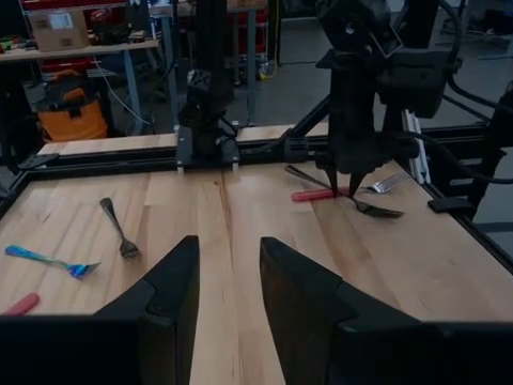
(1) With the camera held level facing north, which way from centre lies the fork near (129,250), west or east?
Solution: west
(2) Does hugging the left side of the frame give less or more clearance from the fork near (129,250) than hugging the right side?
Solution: less
